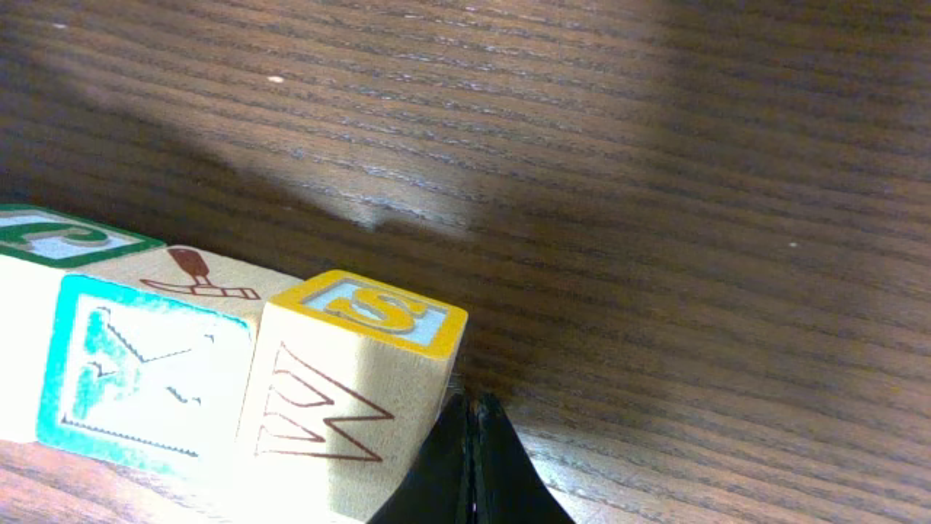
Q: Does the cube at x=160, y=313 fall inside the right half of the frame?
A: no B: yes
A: A
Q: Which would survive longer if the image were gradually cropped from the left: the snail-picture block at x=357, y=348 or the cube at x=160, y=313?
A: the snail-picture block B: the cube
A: A
